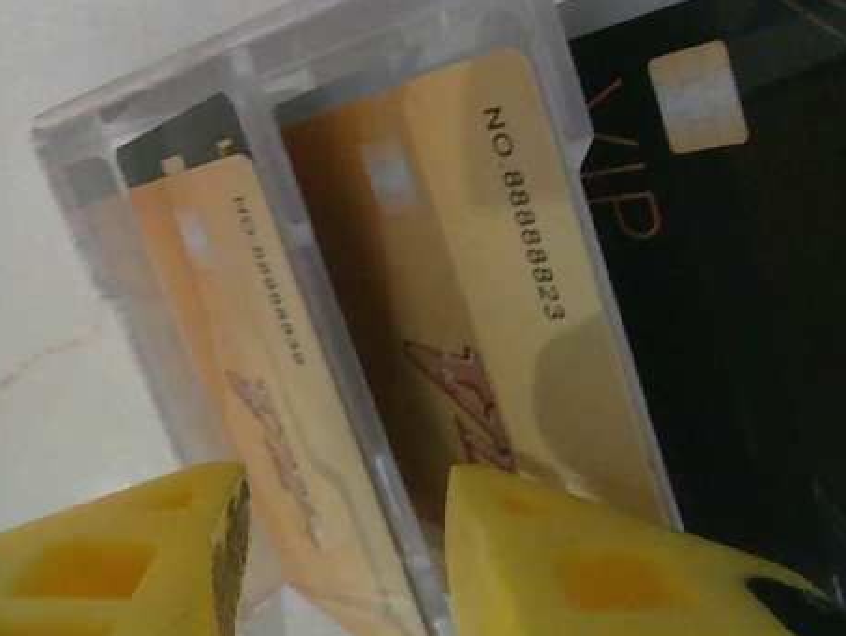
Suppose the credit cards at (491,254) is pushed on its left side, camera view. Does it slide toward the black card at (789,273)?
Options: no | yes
yes
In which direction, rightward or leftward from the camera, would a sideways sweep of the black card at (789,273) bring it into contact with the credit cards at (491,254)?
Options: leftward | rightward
leftward
